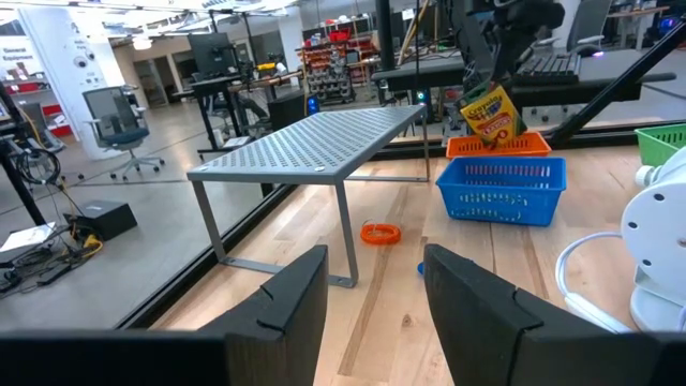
[request] Of the two, the point at column 533, row 148 and the point at column 329, row 177, which one is farther back?
[reply] the point at column 533, row 148
[request] Of the two, the point at column 213, row 84 and the point at column 148, row 165, which one is farther back?
[reply] the point at column 148, row 165
[request] Of the two, the point at column 27, row 68 and the point at column 406, row 335, which one is farther back?
[reply] the point at column 27, row 68
[request] Give me the range from the camera to the point at column 490, row 98. Roughly is fine. Write numbers in words.
[reply] five hundred sixty-eight millimetres
[request] Compute the norm of the vector from the point at column 406, row 335 to the point at column 490, row 98. Roughly is fine. Write numbers in words.
[reply] four hundred twenty-five millimetres
[request] Measure the straight-line distance from the point at column 213, row 84 to the point at column 148, row 165. Roughly is fine. Write numbers in words.
[reply] one thousand five hundred ninety-two millimetres
